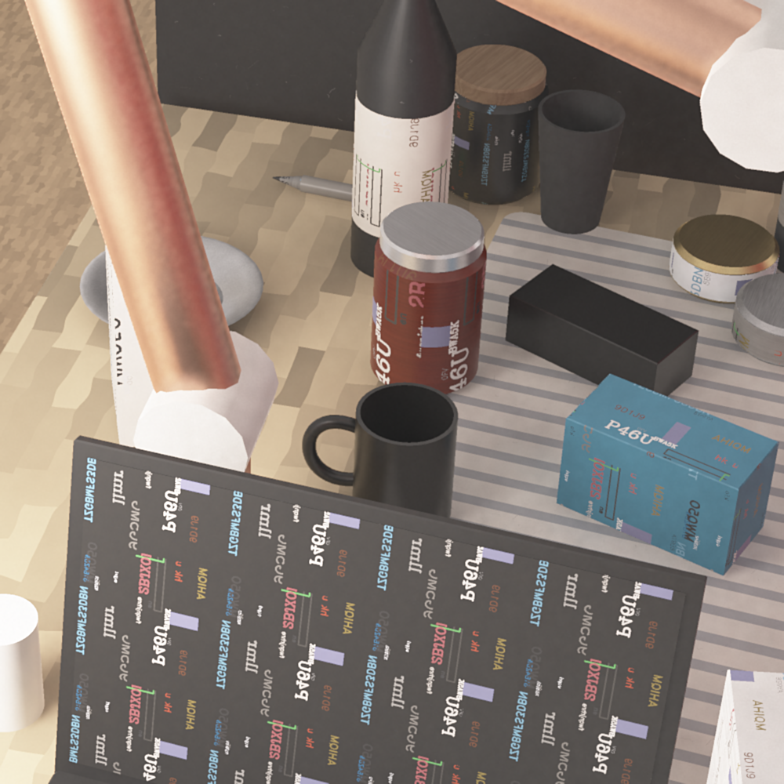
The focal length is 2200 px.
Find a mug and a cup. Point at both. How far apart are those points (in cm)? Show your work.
Mug: pixel (391, 461), depth ≈ 146.8 cm
Cup: pixel (576, 157), depth ≈ 176.9 cm
Difference in the image plane ≈ 27.8 cm
Depth difference = 176.9 − 146.8 = 30.1 cm
Straight-line distance = √(difference in the image plane² + depth difference²) = √(27.8² + 30.1²) = 41.0 cm
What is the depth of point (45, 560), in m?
1.482
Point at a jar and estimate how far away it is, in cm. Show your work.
Location: (428, 296)
Opposite edges: (373, 292), (483, 301)
Apparent size = √((483 − 373)² + (301 − 292)²) = 110 px
Real size ≈ 8.0 cm
Distance = focal length × real size / apparent size = 2200 × 8.0 / 110 = 160.0 cm
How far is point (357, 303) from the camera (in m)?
1.735
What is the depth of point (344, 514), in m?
1.201
